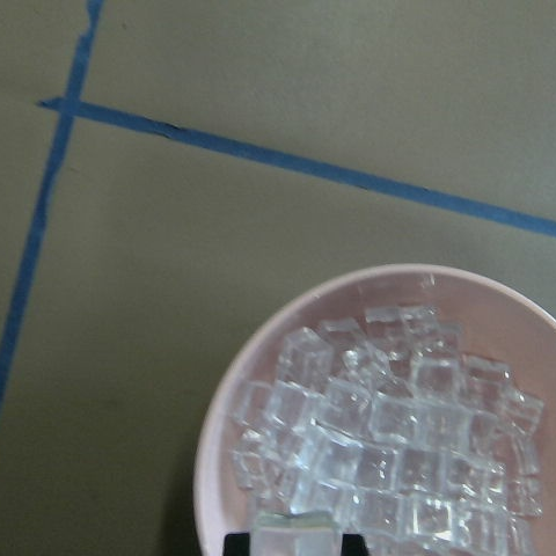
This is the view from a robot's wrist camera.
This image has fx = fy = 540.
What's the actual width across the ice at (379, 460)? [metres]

about 0.020 m

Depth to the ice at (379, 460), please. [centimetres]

about 27.8 cm

